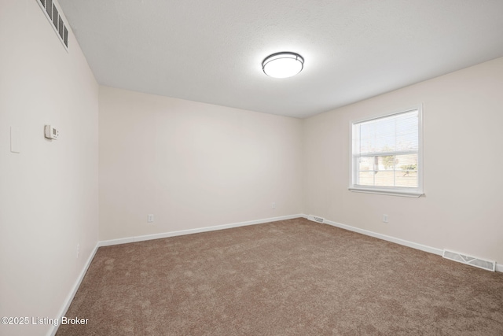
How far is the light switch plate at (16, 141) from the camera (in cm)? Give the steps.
Edges: (14, 126), (14, 153)
Physical size ≈ 13.9 cm
Size in the image = 153 − 126 = 27 px
Focal length ≈ 210 px
Distance = focal length × physical size / size in the image = 210 × 13.9 / 27 = 108.1 cm
